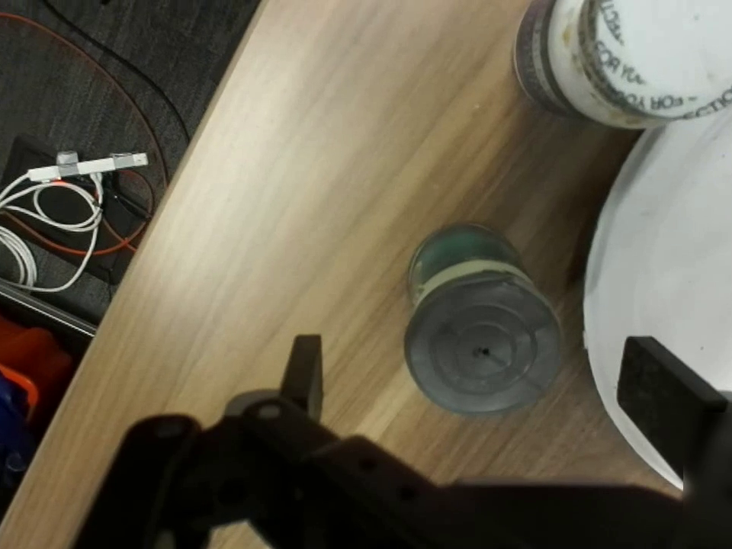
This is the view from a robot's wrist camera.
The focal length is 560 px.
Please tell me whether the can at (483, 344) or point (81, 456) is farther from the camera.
Point (81, 456).

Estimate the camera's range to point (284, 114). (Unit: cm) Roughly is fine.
21 centimetres.

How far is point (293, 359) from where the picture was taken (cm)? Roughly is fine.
14 centimetres.

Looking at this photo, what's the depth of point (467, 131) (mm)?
203 millimetres.

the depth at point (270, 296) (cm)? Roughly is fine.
23 centimetres.

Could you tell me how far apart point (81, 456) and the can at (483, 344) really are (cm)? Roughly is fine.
21 centimetres.

